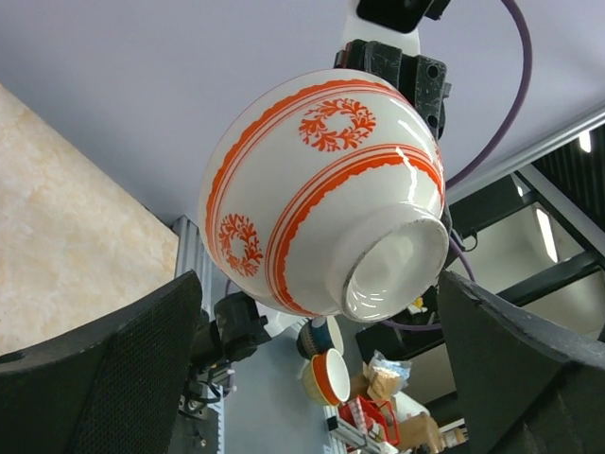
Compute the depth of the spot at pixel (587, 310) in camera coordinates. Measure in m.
3.768
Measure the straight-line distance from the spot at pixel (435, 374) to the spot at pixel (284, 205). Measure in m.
3.981
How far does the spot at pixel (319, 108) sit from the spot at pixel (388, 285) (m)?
0.074
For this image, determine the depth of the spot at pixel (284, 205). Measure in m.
0.148
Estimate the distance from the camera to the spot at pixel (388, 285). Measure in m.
0.163
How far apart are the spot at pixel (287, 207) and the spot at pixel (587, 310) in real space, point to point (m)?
4.611
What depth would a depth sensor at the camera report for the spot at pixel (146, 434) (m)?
0.102
